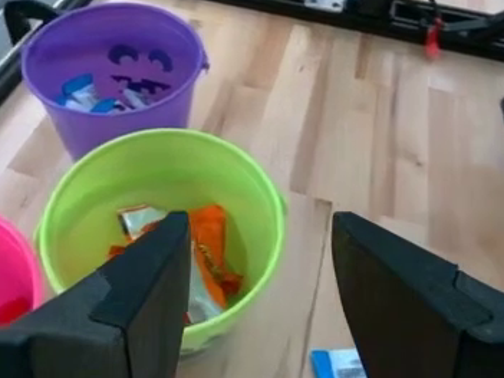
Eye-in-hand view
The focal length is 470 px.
the green cup at (x=170, y=168) fingertip range = 24.7 centimeters
the purple cup at (x=128, y=43) fingertip range = 38.0 centimeters
